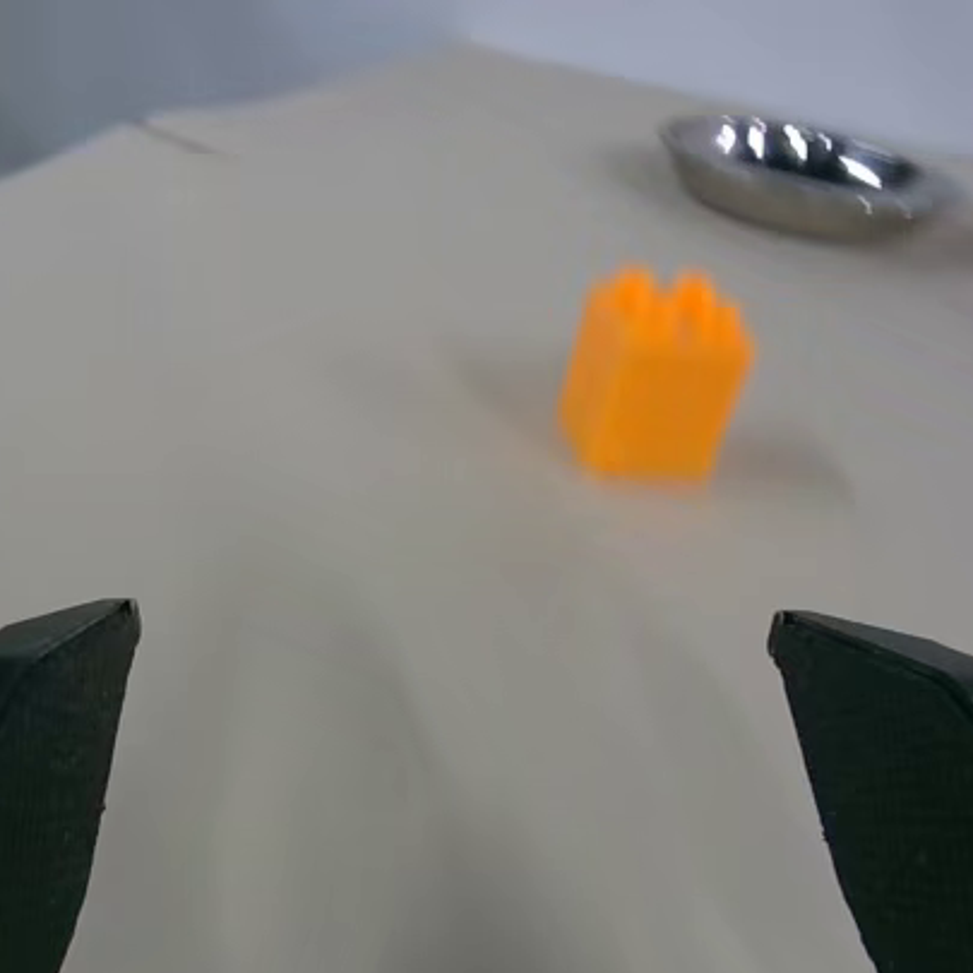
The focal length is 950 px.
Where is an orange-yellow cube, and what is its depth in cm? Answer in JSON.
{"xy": [657, 375], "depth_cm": 22.6}
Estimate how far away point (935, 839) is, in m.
0.074
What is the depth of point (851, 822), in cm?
8.7
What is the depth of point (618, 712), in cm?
16.9
